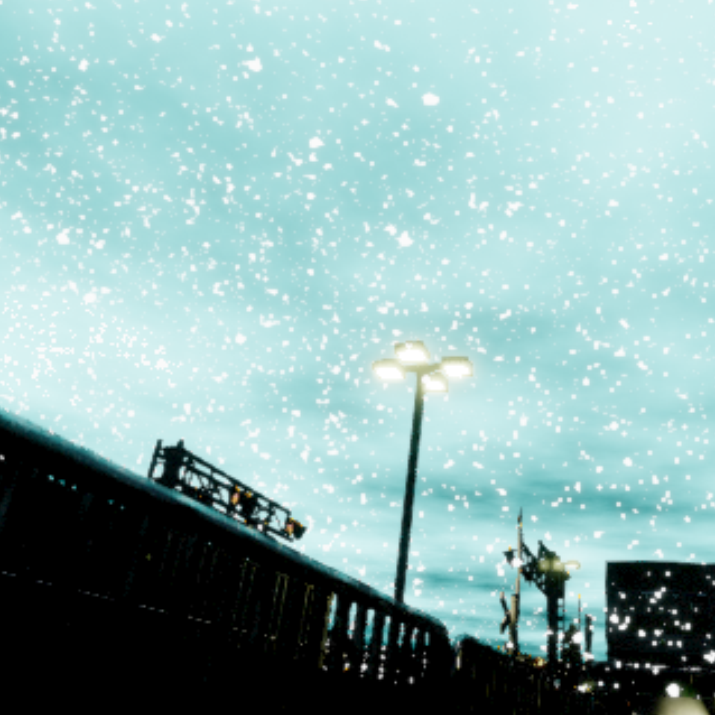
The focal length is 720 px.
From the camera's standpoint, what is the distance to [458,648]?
1.98m

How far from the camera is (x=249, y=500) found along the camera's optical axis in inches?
1022

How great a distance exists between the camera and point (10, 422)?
2.22 feet

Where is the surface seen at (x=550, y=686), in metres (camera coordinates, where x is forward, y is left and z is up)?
(3.46, -0.95, -1.58)

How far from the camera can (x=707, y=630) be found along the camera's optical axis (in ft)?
181

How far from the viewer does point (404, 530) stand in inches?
637

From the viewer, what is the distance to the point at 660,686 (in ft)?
180

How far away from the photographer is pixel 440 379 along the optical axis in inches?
718

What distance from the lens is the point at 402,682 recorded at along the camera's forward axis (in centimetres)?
158

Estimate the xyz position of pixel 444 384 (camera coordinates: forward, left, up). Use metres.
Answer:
(18.45, -2.38, -0.66)

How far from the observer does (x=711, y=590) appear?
5597 centimetres

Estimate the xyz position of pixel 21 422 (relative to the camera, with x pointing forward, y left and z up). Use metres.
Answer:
(0.69, 0.29, -0.06)

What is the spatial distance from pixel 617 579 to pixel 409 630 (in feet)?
211

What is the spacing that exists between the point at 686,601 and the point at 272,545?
6495cm
